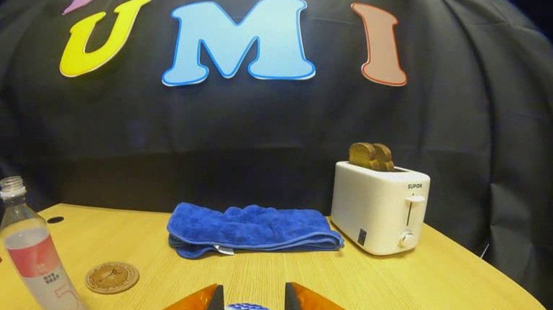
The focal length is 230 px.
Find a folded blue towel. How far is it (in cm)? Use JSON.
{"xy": [250, 229], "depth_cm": 43.0}
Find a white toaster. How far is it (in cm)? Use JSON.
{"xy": [380, 209], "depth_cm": 34.6}
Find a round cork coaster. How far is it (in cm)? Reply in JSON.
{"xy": [111, 277], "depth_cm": 27.7}
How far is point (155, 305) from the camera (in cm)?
23.6
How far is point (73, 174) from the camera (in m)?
0.55
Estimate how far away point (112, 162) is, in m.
0.55
